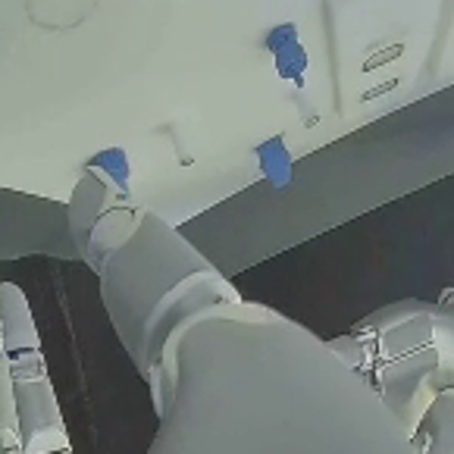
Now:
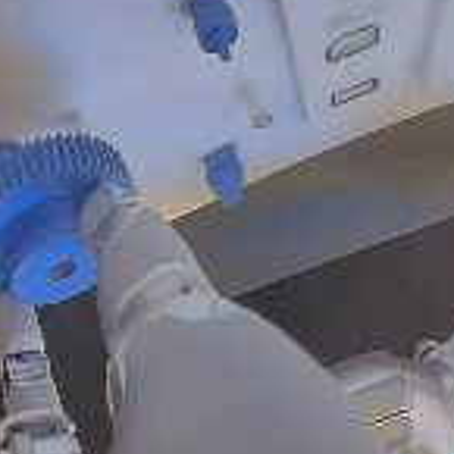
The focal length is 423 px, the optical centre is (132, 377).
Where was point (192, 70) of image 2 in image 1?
[262, 87]
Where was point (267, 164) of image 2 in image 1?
[308, 146]
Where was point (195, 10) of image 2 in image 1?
[275, 48]
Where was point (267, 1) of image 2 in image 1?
[322, 34]
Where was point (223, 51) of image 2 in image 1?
[297, 76]
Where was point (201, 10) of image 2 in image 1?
[280, 48]
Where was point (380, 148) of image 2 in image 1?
[396, 125]
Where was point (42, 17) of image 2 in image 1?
[165, 55]
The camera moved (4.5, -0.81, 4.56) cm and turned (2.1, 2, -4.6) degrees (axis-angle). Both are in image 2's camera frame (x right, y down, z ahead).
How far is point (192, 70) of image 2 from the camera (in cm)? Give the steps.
Same point in image 1: (262, 87)
Lens distortion: too large to triangulate
Estimated depth ≈ 15.8 cm
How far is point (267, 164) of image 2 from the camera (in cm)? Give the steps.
Same point in image 1: (308, 146)
Lens distortion: too large to triangulate
Estimated depth ≈ 26.1 cm
